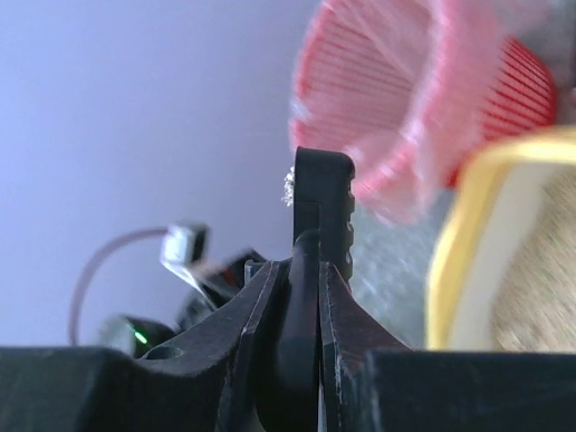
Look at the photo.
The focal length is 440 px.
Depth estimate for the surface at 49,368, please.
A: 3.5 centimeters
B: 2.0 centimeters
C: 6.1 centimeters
A
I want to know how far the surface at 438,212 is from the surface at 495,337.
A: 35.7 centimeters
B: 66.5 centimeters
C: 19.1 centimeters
C
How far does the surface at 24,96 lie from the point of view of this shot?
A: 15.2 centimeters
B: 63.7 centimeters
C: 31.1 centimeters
B
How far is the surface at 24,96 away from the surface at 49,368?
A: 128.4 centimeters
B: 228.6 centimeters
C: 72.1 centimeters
C
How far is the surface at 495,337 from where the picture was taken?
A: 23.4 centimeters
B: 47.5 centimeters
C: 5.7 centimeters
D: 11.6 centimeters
B
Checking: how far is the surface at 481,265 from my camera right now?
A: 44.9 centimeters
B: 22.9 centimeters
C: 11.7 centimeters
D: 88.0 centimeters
A
